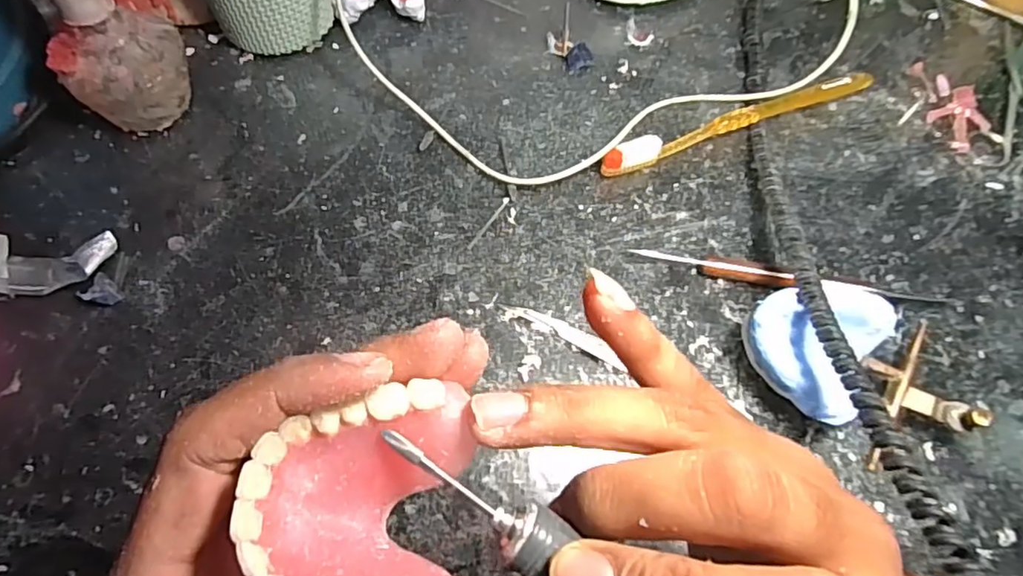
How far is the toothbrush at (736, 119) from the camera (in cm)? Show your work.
Edge pixels: (600, 166), (871, 76)
True size across the line of sight: about 18.4 cm
Size in the image = sqrt((871 - 600)^2 + (166 - 76)^2) = 286 px
Focal length: about 590 px
Distance from the camera = focal length * true size / size in the image = 590 * 18.4 / 286 = 38.0 cm
